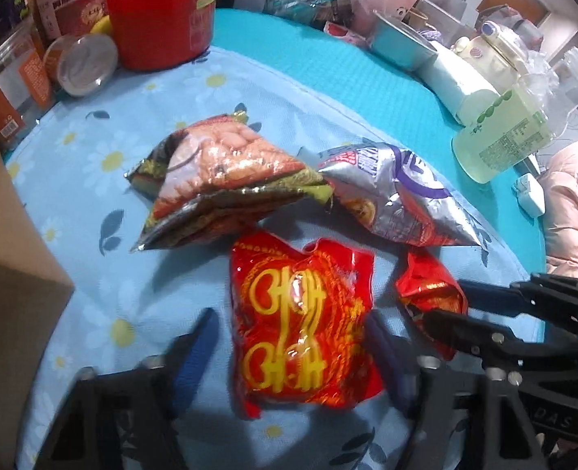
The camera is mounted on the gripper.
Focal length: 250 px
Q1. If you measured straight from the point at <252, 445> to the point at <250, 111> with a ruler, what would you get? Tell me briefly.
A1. Looks like 208 millimetres.

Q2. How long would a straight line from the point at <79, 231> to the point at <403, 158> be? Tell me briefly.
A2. Straight line: 194 millimetres.

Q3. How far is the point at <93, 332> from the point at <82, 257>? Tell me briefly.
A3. It comes to 43 millimetres.

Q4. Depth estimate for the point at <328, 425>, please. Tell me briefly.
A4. It's roughly 105 millimetres from the lens.

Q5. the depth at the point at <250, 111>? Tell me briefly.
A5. 163 millimetres from the camera.

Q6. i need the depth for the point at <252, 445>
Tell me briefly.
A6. 94 millimetres, roughly.

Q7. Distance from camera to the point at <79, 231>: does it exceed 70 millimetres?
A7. Yes

